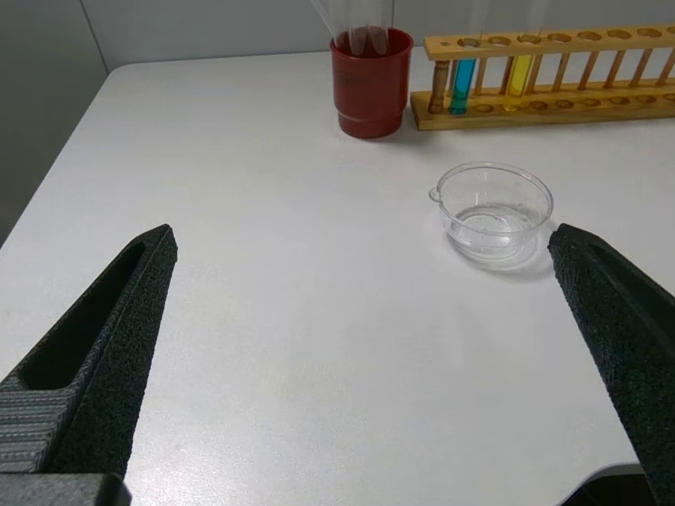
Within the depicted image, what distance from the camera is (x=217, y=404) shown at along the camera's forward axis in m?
0.309

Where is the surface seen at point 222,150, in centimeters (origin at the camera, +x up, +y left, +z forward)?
(10.7, 12.0, 50.5)

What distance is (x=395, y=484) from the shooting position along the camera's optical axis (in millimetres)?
272

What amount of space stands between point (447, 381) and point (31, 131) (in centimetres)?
77.6

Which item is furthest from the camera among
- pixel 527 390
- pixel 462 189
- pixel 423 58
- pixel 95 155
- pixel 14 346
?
pixel 423 58

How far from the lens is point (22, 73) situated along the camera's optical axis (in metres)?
0.696

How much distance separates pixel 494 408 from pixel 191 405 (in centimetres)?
19.1

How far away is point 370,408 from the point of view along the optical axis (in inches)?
11.97

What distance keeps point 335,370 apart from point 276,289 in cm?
8.5

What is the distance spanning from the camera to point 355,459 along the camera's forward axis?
28.3cm

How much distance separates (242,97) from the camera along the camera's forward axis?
58.0cm

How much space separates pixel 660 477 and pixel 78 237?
1.473ft

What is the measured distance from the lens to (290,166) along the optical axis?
1.580 feet

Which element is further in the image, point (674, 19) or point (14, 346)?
point (674, 19)

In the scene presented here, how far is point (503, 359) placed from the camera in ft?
1.065

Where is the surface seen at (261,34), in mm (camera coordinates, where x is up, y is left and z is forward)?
(301, 105, 666)

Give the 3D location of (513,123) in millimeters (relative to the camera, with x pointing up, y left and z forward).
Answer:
(136, -186, 512)

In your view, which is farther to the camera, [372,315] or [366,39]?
[366,39]

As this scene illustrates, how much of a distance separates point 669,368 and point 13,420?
10.3 centimetres

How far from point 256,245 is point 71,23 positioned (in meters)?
0.486

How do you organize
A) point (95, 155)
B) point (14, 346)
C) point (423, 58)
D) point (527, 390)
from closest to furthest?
point (527, 390)
point (14, 346)
point (95, 155)
point (423, 58)

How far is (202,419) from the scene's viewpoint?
30.3 centimetres

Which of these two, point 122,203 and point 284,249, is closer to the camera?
point 284,249
